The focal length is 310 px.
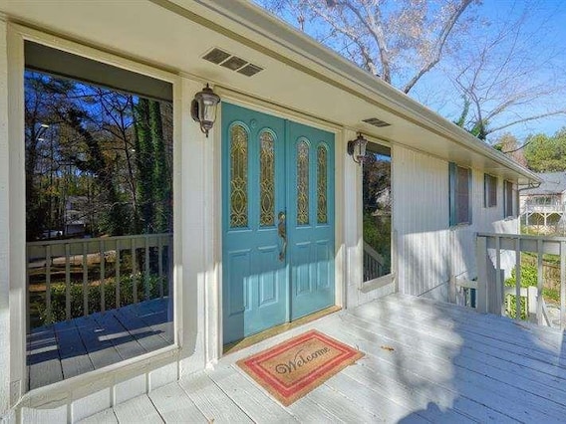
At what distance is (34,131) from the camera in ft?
6.54

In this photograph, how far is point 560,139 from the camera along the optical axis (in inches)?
999

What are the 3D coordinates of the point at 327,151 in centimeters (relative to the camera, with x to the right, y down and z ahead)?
(49, -66, 338)

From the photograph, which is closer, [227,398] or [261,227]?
[227,398]

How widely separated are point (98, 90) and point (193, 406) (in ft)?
6.73

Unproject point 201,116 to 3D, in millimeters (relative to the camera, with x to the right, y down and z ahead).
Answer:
(-560, -659, 2172)

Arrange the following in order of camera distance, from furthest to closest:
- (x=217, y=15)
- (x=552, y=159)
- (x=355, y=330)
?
1. (x=552, y=159)
2. (x=355, y=330)
3. (x=217, y=15)

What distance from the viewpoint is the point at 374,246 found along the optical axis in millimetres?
3892

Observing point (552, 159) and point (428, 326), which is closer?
point (428, 326)

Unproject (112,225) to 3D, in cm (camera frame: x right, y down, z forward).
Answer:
(-145, 11, 269)

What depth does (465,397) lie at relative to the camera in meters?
1.89

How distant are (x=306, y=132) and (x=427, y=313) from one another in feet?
7.71

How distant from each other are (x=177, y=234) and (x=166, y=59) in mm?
1119

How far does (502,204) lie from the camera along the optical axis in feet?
31.5

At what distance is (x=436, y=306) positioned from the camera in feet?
11.7

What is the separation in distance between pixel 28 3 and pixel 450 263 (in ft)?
22.0

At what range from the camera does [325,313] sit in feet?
10.6

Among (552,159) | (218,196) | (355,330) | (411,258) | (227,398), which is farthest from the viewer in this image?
(552,159)

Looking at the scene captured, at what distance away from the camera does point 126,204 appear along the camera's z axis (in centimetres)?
261

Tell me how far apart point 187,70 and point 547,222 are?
1261 inches

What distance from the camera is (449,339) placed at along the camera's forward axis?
269cm

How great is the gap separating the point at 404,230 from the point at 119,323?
3697mm

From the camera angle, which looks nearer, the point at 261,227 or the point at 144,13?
the point at 144,13
